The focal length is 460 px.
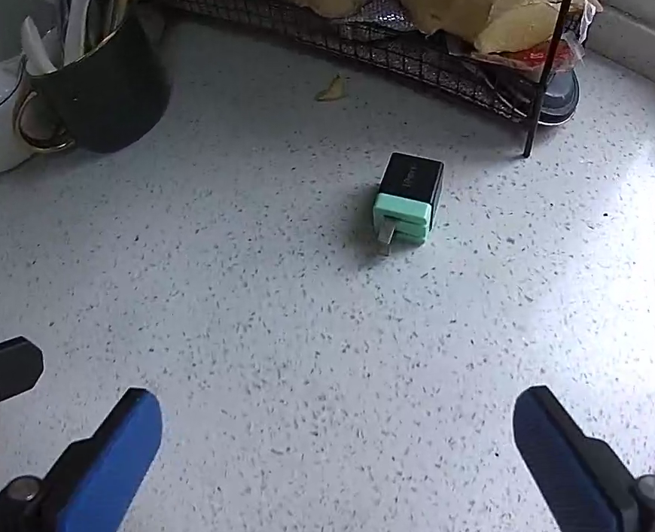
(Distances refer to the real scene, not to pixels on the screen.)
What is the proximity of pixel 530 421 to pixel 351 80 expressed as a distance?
0.884 ft

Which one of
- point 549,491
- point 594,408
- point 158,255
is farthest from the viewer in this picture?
point 158,255

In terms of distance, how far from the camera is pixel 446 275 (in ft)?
0.742

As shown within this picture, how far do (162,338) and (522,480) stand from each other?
196 mm

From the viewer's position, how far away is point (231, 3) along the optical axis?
0.307m

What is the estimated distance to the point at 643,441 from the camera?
168 mm

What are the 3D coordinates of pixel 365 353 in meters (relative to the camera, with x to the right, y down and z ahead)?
(0.018, 0.042, 0.214)

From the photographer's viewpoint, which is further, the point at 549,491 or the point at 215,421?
the point at 215,421

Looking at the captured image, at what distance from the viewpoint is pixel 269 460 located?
197 mm

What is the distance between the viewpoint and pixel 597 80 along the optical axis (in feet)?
0.909

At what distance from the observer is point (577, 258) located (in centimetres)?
21.9

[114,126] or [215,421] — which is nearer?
[215,421]

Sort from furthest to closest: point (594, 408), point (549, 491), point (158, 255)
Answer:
point (158, 255) > point (594, 408) > point (549, 491)

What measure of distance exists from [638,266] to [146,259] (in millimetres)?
288

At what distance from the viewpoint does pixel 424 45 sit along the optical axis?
0.836ft

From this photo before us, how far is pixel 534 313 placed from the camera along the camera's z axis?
0.210m

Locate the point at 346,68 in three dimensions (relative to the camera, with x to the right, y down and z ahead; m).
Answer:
(0.014, -0.144, 0.309)

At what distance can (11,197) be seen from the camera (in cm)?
30.7

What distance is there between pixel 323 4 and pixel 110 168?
0.189 metres

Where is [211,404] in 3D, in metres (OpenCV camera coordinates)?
(-0.058, 0.069, 0.213)

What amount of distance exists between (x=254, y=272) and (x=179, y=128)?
139mm

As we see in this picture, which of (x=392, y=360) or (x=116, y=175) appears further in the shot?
(x=116, y=175)

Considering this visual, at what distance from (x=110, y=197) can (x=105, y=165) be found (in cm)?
3.4
